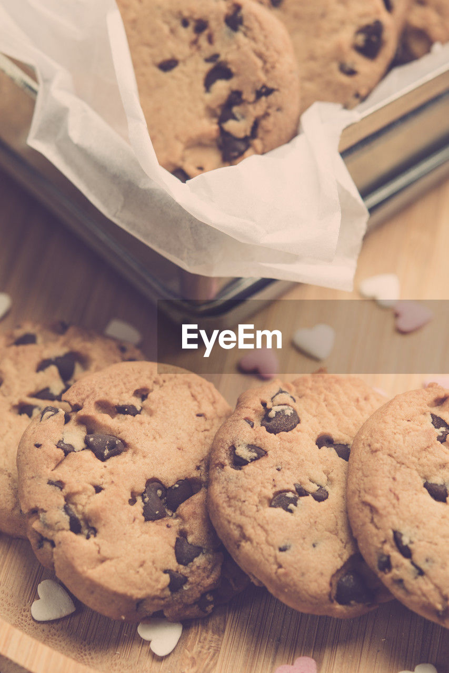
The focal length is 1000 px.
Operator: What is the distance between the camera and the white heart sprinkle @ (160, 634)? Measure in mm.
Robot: 227 millimeters
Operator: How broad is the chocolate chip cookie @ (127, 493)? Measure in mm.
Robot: 57 millimeters
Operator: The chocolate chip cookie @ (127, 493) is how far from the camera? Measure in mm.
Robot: 224 millimeters
